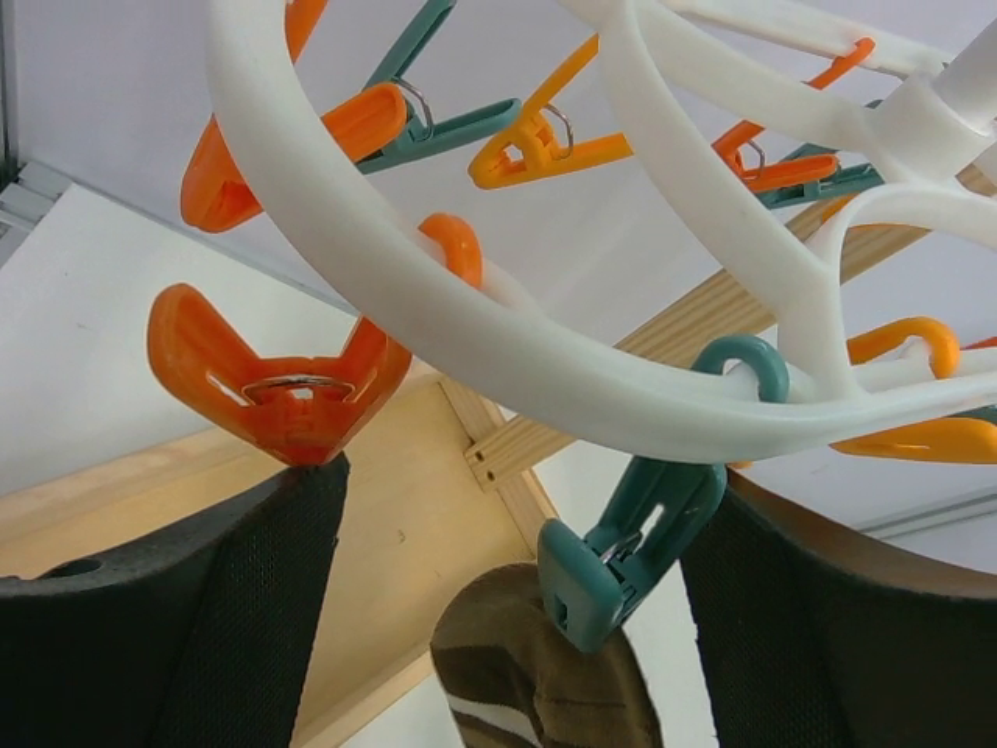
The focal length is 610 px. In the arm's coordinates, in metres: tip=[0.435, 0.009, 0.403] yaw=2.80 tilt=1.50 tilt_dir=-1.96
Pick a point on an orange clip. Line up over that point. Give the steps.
Orange clip: at (288, 382)
Where the gripper would land: (196, 669)
Gap right in the image ≈ -0.054 m (measured parallel to the ground, though from here the point appears right of the landing spot)
Gap up in the image ≈ -0.007 m (measured parallel to the ground, though from here the point appears above the landing spot)
Image right, in the arm's axes = (cos(yaw), sin(yaw)) = (cos(2.80), sin(2.80)) = (-0.942, 0.335)
Image up, in the arm's axes = (-sin(yaw), cos(yaw)) = (-0.335, -0.942)
Move = gap right * image right + gap up * image up = -0.054 * (-0.942, 0.335) + (-0.007) * (-0.335, -0.942) = (0.053, -0.011) m
New position = tip + move = (0.435, 0.009) + (0.053, -0.011) = (0.488, -0.002) m
Distance to move = sqrt(0.053^2 + (-0.011)^2) = 0.054 m
Lined up before moving (within 0.02 m)? 0.054 >= 0.02, so no
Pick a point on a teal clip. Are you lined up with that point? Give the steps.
Teal clip: at (631, 538)
Where the gripper would land: (196, 669)
Gap right in the image ≈ 0.009 m
Gap up in the image ≈ -0.030 m (measured parallel to the ground, though from here the point appears above the landing spot)
Image right, in the arm's axes = (cos(yaw), sin(yaw)) = (cos(2.80), sin(2.80)) = (-0.942, 0.335)
Image up, in the arm's axes = (-sin(yaw), cos(yaw)) = (-0.335, -0.942)
Move = gap right * image right + gap up * image up = 0.009 * (-0.942, 0.335) + (-0.030) * (-0.335, -0.942) = (0.002, 0.031) m
New position = tip + move = (0.435, 0.009) + (0.002, 0.031) = (0.437, 0.040) m
Distance to move = sqrt(0.002^2 + 0.031^2) = 0.031 m
Lined up (within 0.02 m)? 0.031 >= 0.02, so no
